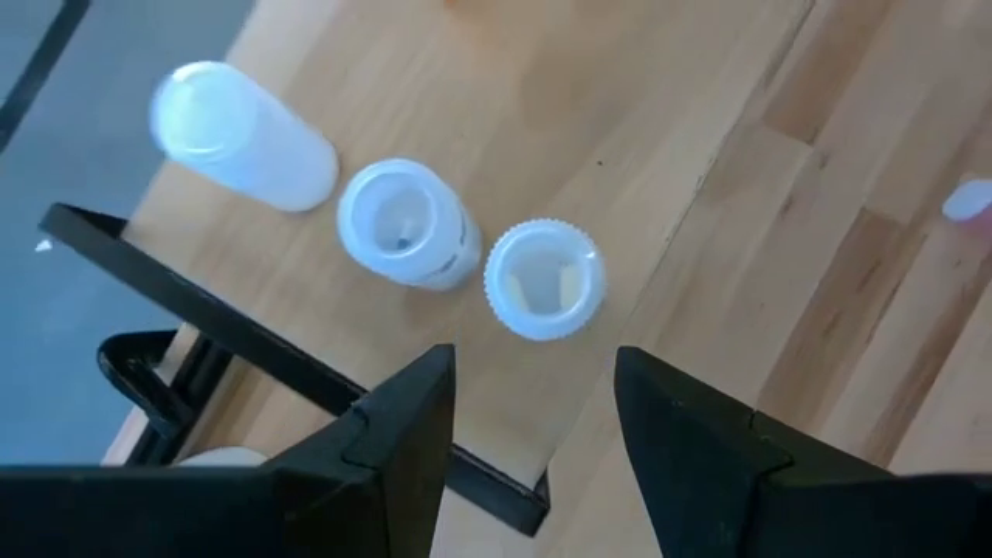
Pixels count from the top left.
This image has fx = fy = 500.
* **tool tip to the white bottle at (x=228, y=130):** 0.114 m.
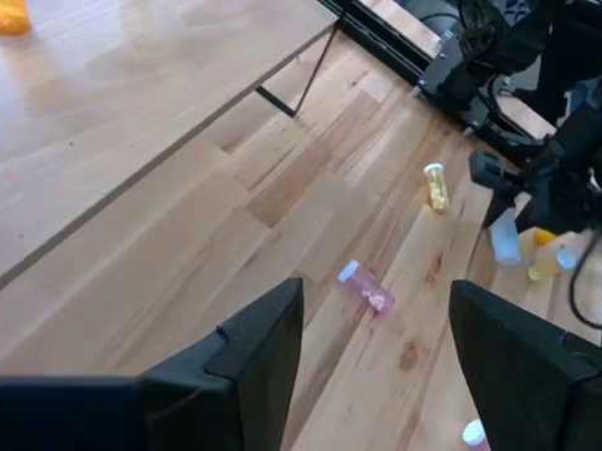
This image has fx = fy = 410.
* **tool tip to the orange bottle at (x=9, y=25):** 0.301 m.
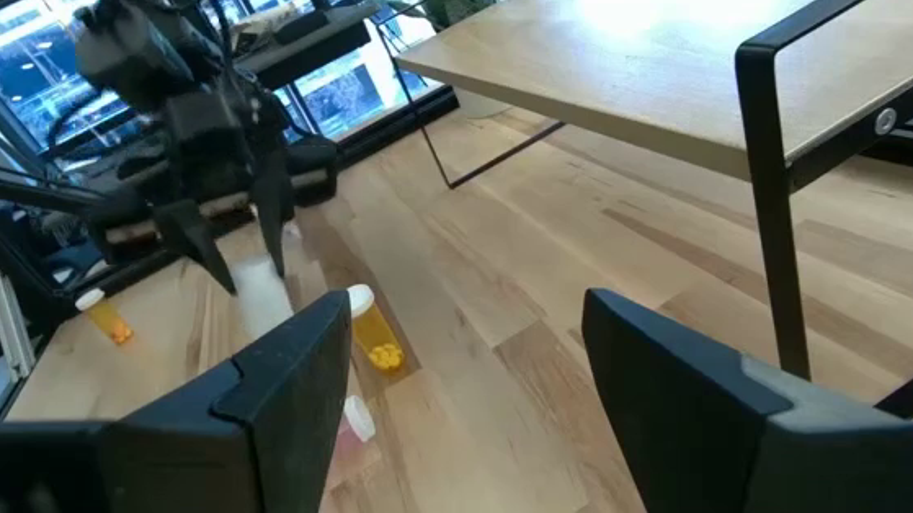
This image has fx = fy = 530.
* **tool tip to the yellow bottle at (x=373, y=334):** 0.243 m.
